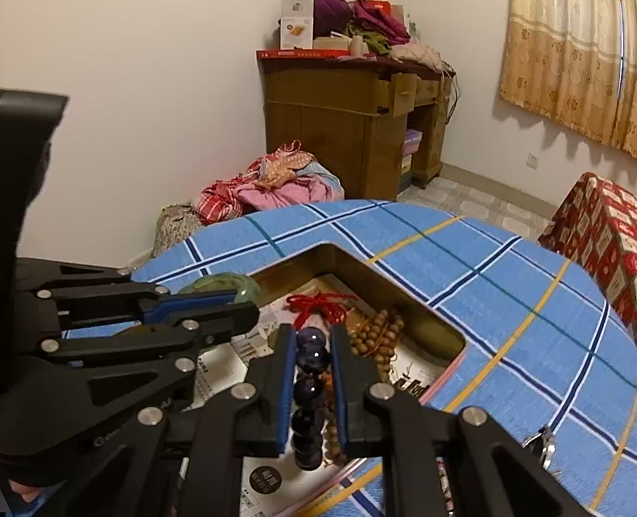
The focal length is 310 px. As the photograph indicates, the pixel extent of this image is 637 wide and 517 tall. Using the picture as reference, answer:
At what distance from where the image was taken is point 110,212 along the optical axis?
0.90 m

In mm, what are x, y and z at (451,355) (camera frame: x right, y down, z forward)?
(95, 69, 195)

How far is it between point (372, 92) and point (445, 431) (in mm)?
1115

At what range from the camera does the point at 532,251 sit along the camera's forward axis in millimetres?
314

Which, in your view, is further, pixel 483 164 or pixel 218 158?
pixel 483 164

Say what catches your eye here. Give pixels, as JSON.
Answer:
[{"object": "bangle", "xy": [219, 288]}, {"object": "dark purple bead bracelet", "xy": [311, 358]}]

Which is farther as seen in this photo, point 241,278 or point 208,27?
point 208,27

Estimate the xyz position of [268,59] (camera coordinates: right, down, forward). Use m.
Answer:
(-0.214, -0.875, 1.116)

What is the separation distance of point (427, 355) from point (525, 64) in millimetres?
1998

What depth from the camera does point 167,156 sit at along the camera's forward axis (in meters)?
1.01

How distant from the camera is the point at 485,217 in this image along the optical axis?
1637 millimetres

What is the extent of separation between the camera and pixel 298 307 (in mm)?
250

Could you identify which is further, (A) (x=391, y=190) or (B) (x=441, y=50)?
(B) (x=441, y=50)

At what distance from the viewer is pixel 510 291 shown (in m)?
0.26

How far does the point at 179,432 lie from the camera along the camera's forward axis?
0.209 ft

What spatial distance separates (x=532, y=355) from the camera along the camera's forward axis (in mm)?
203

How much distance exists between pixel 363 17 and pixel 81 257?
1561 millimetres

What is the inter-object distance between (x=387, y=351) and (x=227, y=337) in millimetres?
113
